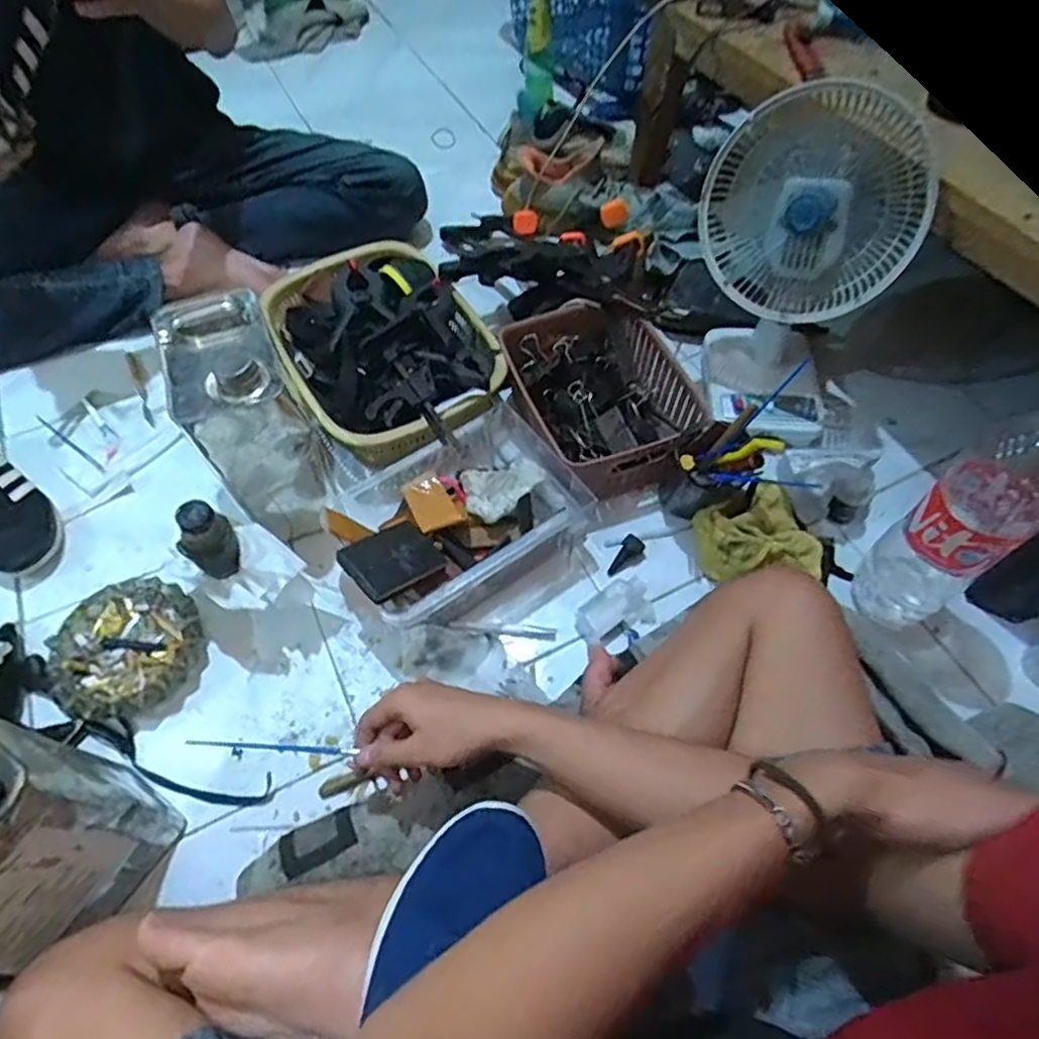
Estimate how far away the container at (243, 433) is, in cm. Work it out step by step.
Edges: (180, 301), (299, 540)
Actual size ≈ 29.7 cm
Size in pixels = √((299 - 180)² + (540 - 301)²) = 267 px
Focal length ≈ 650 px
Depth = focal length × actual size / size in pixels = 650 × 29.7 / 267 = 72.3 cm
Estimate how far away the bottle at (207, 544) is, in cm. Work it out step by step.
Edges: (175, 512), (240, 566)
Actual size ≈ 8.1 cm
Size in pixels = √((240 - 175)² + (566 - 512)²) = 85 px
Depth = focal length × actual size / size in pixels = 650 × 8.1 / 85 = 61.9 cm
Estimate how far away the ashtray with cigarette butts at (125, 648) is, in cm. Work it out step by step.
Edges: (46, 646), (206, 646)
Actual size ≈ 16.9 cm
Size in pixels = 206 - 46 = 160 px
Depth = focal length × actual size / size in pixels = 650 × 16.9 / 160 = 68.7 cm
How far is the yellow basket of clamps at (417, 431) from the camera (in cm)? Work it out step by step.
Edges: (319, 259), (426, 446)
Actual size ≈ 28.6 cm
Size in pixels = √((426 - 319)² + (446 - 259)²) = 215 px
Depth = focal length × actual size / size in pixels = 650 × 28.6 / 215 = 86.5 cm
